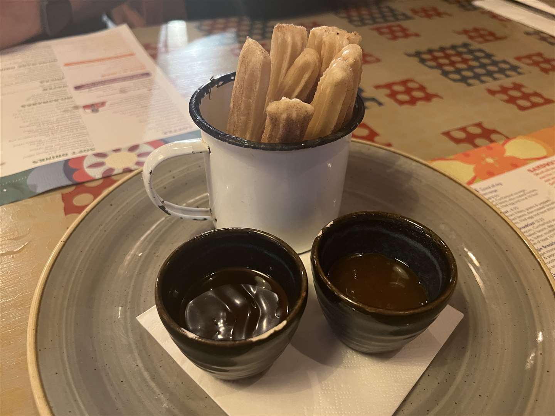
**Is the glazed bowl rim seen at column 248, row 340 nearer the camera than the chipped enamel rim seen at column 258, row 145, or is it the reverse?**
The glazed bowl rim.

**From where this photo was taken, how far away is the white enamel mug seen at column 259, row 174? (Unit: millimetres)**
~269 mm.

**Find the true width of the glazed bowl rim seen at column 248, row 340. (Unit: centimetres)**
~6.6 cm.

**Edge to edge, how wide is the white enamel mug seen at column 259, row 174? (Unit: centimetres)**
~7.9 cm.

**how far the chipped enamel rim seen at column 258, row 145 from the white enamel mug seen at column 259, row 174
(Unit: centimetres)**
~1.9 cm.

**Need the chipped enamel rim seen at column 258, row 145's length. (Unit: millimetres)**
~80 mm.

